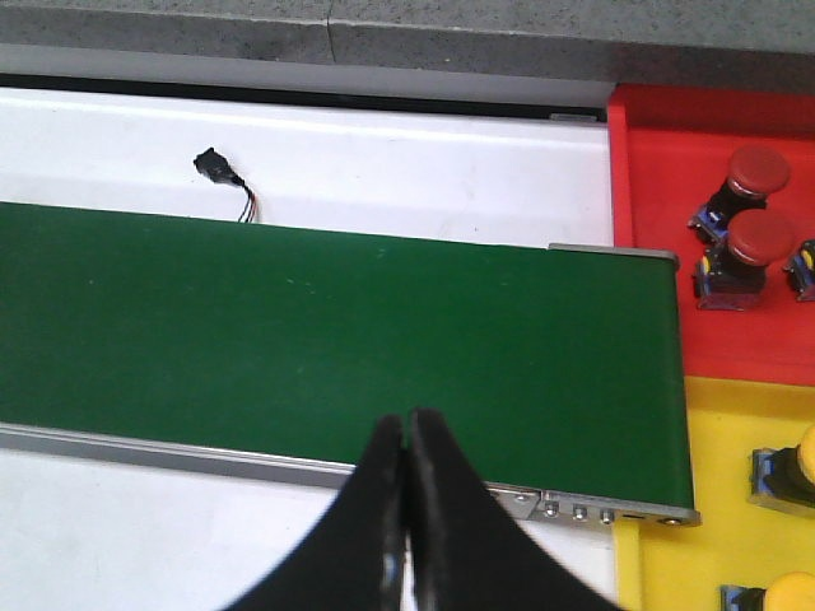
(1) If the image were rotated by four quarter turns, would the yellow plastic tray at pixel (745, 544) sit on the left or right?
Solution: right
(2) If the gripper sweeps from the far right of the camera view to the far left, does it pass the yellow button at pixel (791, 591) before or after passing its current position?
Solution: before
